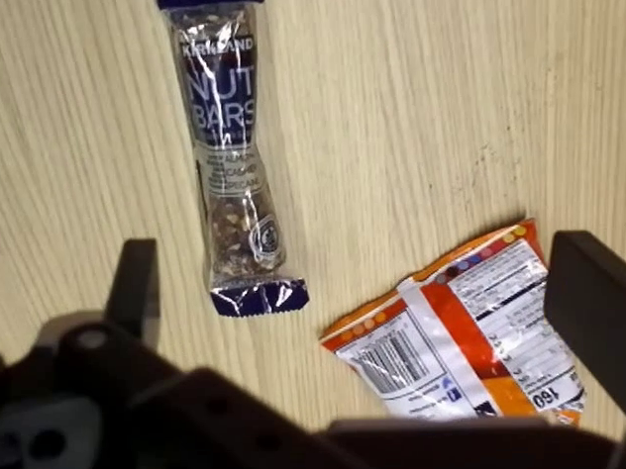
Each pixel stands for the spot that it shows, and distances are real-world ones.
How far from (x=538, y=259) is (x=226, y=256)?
15.3 centimetres

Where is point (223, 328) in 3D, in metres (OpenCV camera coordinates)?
(-0.047, 0.048, 0.372)

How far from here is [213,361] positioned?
377 mm

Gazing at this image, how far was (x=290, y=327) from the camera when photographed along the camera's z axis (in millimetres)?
380

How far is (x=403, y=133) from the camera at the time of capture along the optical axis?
35.0 centimetres

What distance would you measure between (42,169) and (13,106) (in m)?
0.03

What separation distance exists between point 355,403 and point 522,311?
10.5 cm

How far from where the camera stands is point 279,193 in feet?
1.14

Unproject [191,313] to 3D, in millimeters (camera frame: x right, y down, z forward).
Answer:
(-62, 40, 364)

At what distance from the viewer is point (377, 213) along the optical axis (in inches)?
14.34

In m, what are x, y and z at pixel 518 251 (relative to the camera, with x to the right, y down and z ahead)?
(0.099, 0.008, 0.372)

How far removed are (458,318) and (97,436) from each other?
28.0cm

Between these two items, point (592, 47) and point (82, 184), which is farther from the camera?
point (592, 47)

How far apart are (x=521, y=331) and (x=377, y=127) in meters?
0.12

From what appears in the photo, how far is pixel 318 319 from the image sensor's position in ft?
1.25

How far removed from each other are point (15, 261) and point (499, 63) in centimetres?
24.6

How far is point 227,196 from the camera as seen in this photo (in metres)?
0.32

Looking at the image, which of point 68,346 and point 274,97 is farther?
point 274,97

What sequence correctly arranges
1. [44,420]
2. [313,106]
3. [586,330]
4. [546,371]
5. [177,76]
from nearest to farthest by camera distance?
[44,420] → [586,330] → [177,76] → [313,106] → [546,371]

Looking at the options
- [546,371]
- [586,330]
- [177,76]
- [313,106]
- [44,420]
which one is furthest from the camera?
[546,371]

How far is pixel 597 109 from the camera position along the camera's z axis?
369 mm

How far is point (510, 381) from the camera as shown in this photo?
360 millimetres
